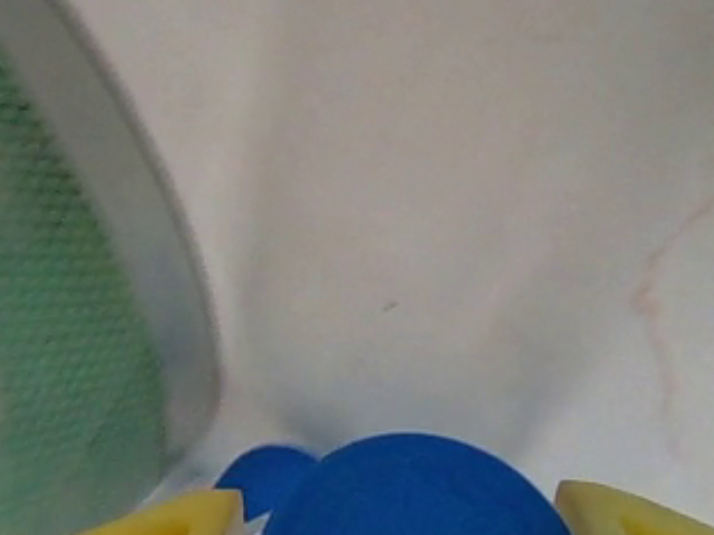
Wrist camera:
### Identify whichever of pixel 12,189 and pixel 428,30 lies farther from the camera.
Pixel 12,189 is the farther one.

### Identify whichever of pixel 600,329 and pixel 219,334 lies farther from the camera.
Pixel 219,334 is the farther one.

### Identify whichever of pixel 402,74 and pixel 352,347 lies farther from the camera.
Pixel 352,347 is the farther one.

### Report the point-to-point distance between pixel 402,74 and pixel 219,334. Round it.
Somewhere around 10 cm.

